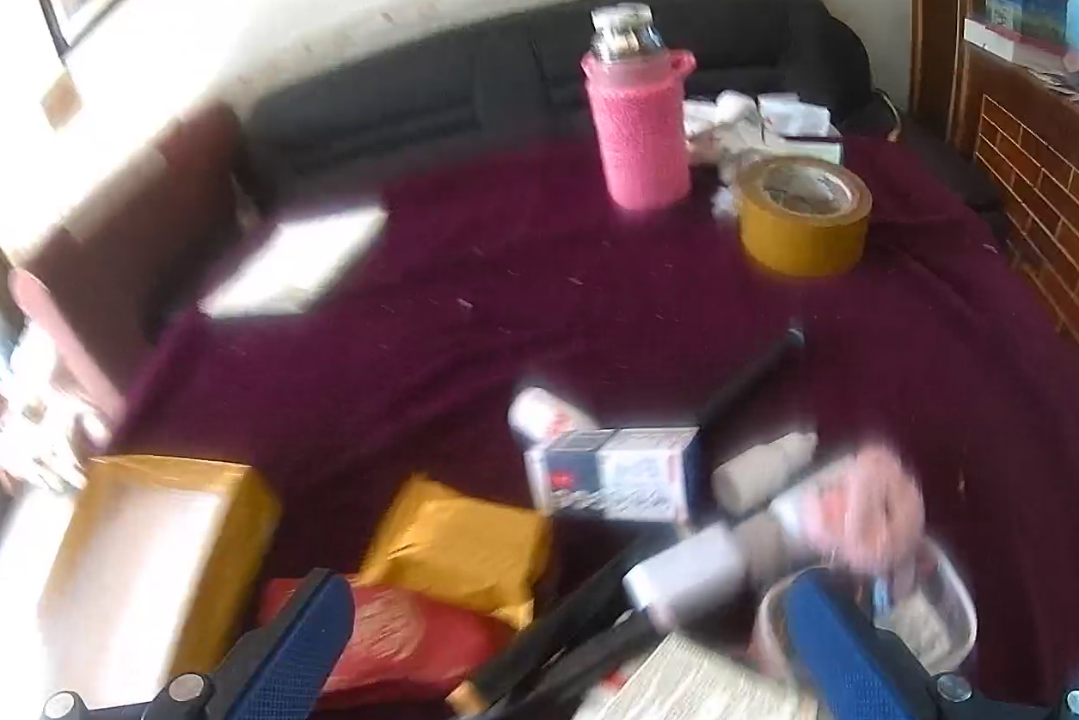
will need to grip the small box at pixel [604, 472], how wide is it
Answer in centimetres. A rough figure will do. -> about 4cm
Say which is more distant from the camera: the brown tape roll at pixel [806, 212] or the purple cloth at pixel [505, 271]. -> the purple cloth
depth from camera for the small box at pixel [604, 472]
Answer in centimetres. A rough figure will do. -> about 23cm
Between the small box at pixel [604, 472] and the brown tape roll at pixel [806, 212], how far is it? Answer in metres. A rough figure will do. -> about 0.25m
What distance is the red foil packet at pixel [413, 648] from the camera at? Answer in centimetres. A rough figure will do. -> about 21cm
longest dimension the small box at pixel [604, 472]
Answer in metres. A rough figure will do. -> about 0.08m
